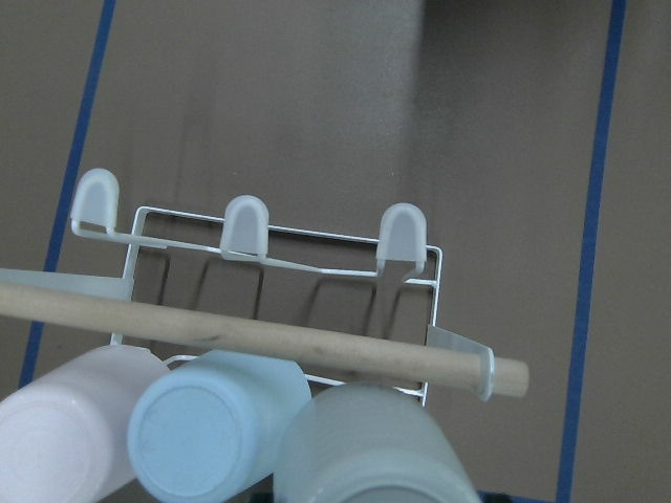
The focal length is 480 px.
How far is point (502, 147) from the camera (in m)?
0.37
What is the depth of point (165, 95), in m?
0.38
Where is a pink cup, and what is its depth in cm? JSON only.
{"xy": [73, 420], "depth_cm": 19.9}
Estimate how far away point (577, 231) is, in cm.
35.7
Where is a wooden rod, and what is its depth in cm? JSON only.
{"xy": [263, 337], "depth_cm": 18.5}
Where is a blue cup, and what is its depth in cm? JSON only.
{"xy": [211, 434], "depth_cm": 19.5}
